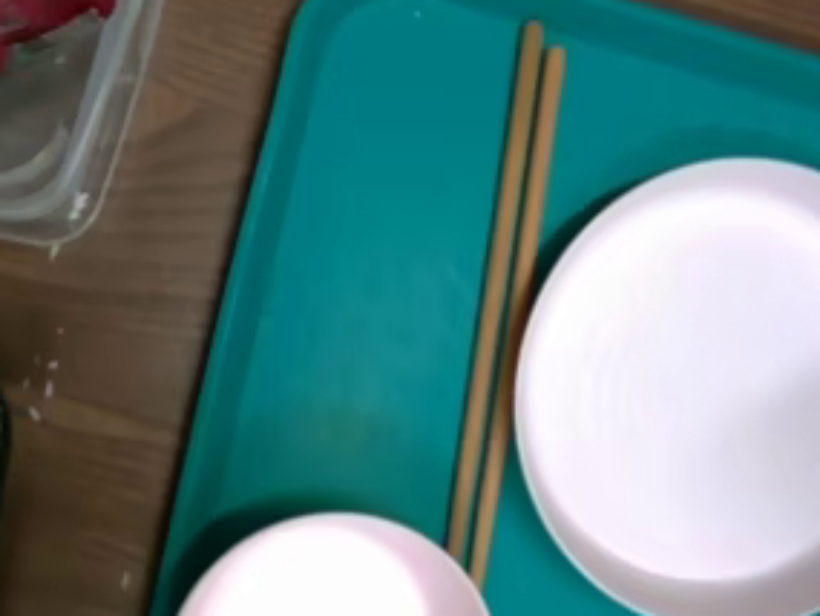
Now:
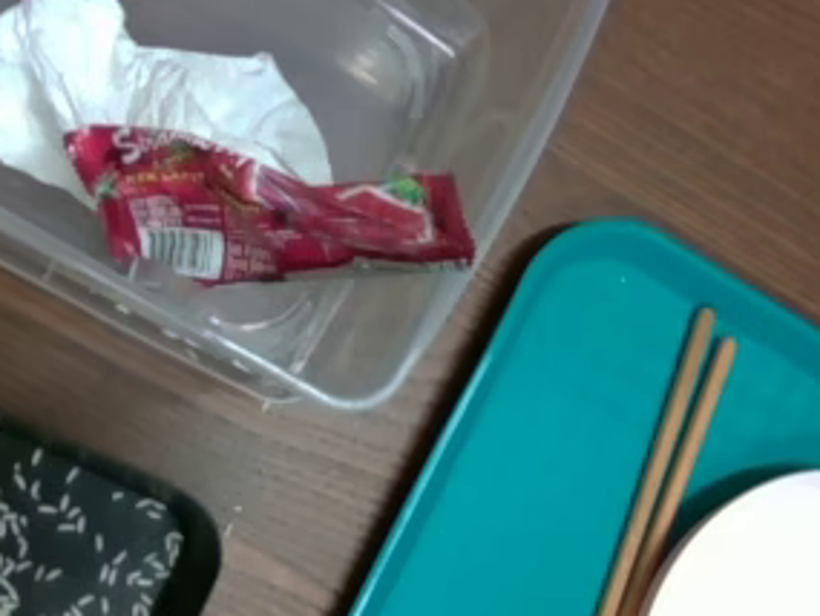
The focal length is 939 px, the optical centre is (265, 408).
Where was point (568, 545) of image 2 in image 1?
[424, 320]
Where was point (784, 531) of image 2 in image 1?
[669, 246]
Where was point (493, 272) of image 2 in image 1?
[266, 44]
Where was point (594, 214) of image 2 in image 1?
out of view
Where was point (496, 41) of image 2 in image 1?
out of view
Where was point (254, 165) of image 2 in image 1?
out of view
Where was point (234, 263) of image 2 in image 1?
out of view
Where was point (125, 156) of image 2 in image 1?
out of view
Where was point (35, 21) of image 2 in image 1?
out of view
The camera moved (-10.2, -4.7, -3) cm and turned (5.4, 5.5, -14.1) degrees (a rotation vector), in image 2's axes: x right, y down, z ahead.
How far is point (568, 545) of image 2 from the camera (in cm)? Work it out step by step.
Same point in image 1: (424, 320)
Lens distortion: small
Corrected for the turn = (424, 320) rotated by (-5.4, -5.5, 14.1) degrees = (339, 438)
Parallax in x = 339 - 568 = -229 px
Pixels from centre = 339 - 265 = 74 px
Depth = (focal length * move right - pixels from centre * move ahead) / parallax = (939 * (-10.2) - 74 * (-3)) / (-229) = (-9577.8 - (-222)) / (-229) = -9355.8 / (-229) = 40.9 cm
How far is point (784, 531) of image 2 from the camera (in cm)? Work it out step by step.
Same point in image 1: (669, 246)
Lens distortion: small
Corrected for the turn = (669, 246) rotated by (-5.4, -5.5, 14.1) degrees = (580, 427)
Parallax in x = 580 - 784 = -204 px
Pixels from centre = 580 - 265 = 315 px
Depth = (focal length * move right - pixels from centre * move ahead) / parallax = (939 * (-10.2) - 315 * (-3)) / (-204) = (-9577.8 - (-945)) / (-204) = -8632.8 / (-204) = 42.3 cm
